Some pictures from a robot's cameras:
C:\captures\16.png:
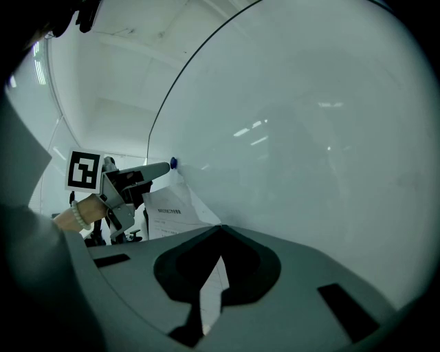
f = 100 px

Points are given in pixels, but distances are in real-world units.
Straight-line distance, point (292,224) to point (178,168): 22.6 centimeters.
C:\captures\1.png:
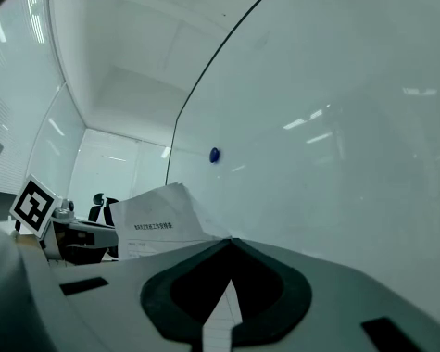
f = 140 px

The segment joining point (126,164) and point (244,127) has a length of 287.5 centimeters.
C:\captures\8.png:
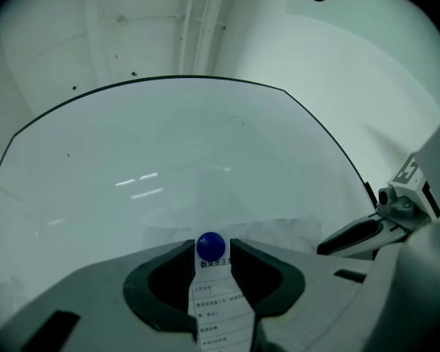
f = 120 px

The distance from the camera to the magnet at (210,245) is 10.8 centimeters.
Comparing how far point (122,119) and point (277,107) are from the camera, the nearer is point (122,119).
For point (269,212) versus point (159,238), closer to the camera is point (159,238).
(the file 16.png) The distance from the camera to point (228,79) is 13.2 centimeters.
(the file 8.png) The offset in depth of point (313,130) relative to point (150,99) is 12.4 centimeters.
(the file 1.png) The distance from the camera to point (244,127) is 20.0 centimeters.
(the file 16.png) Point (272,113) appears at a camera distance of 8.6 centimeters.
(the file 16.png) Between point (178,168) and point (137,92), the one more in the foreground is point (178,168).
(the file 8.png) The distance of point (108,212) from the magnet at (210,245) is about 12.1 centimeters.
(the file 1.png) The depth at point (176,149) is 66.5 centimeters.
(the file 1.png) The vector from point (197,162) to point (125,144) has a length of 281.6 centimeters.
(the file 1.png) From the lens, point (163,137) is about 276.8 centimeters away.
